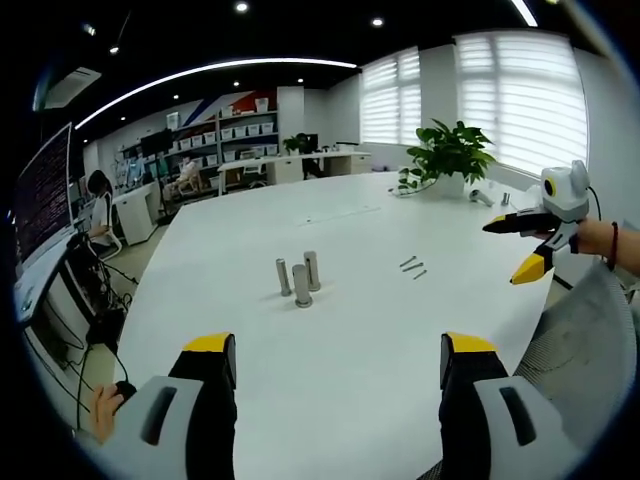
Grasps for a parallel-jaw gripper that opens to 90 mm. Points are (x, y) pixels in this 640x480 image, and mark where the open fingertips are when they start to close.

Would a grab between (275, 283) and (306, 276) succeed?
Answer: No

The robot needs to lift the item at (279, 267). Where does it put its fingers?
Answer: [[269, 282], [297, 272]]

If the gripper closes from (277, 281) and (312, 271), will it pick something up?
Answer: No

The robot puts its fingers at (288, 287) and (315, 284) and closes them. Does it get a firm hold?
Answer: Yes

